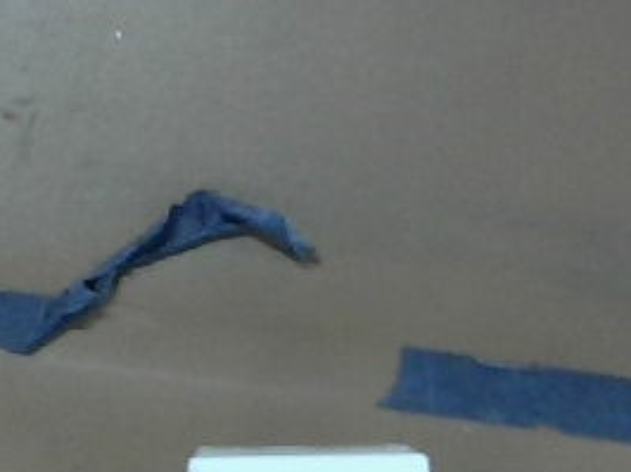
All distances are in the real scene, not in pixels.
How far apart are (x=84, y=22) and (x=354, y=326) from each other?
2.69 inches

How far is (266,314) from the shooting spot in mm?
180

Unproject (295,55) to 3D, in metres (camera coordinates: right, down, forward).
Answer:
(-0.003, -0.030, 0.185)

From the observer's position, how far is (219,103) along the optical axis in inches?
7.23

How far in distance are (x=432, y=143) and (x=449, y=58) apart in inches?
0.59

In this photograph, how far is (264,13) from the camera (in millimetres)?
186

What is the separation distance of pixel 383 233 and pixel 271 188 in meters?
0.020

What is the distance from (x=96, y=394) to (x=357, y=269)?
0.047 m

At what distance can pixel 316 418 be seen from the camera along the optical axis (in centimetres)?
17.8

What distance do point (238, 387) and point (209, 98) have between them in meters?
0.048

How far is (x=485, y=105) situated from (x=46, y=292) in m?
0.079

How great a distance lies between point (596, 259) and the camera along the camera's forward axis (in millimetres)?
184

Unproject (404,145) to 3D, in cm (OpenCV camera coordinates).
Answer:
(1.5, -1.5, 18.5)

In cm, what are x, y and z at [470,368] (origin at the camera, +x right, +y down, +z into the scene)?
(2.5, 2.1, 18.1)

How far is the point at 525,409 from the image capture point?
0.180 m

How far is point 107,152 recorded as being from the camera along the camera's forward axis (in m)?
0.182

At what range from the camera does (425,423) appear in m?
0.179

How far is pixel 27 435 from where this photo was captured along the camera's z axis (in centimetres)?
17.5
